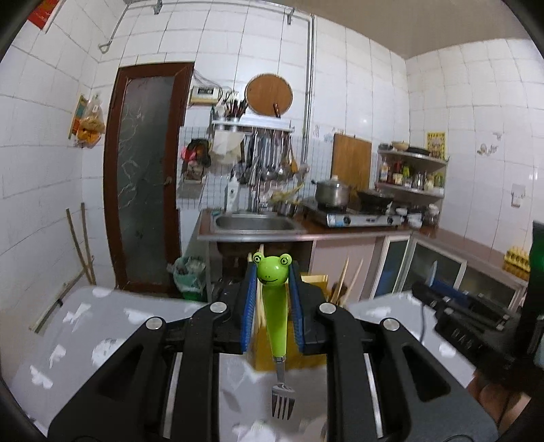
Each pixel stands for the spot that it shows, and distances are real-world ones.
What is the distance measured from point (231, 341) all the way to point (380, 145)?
2.159 meters

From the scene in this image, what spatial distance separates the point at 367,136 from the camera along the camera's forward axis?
68.39 inches

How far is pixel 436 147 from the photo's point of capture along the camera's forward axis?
5.165 feet

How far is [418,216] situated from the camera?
1.668 metres

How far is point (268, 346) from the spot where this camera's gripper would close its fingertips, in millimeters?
227

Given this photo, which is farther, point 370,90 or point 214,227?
point 370,90

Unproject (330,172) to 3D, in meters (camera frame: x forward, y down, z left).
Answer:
(1.706, -0.374, -0.498)

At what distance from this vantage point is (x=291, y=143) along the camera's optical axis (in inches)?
61.08

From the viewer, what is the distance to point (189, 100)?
1.264m

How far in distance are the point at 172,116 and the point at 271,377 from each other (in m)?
1.574

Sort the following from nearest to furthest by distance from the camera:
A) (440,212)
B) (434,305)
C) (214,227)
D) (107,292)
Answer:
(434,305)
(107,292)
(214,227)
(440,212)

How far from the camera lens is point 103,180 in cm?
121.9

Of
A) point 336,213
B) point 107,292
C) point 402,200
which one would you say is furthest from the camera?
point 402,200

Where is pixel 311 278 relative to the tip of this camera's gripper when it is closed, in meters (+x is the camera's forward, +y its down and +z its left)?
(0.224, 0.073, -0.069)

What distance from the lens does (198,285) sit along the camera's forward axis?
3.875ft

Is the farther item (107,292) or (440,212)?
(440,212)

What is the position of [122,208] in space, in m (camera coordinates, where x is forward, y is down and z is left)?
(1.332, -0.061, 1.155)

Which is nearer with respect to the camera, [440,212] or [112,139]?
[112,139]

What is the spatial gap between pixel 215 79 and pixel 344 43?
1338 mm

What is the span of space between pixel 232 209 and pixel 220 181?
220 millimetres

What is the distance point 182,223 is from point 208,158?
0.527m

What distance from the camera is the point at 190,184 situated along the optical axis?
4.685 feet

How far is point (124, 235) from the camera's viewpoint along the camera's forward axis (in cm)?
138.0

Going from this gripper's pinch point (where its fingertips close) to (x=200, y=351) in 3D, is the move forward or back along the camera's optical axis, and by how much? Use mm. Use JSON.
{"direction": "back", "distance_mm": 78}

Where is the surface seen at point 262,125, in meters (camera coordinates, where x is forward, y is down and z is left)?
(1.391, -0.641, 0.064)

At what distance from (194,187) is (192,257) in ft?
1.642

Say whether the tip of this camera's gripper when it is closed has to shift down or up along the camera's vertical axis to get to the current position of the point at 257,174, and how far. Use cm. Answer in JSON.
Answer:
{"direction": "up", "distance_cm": 33.6}
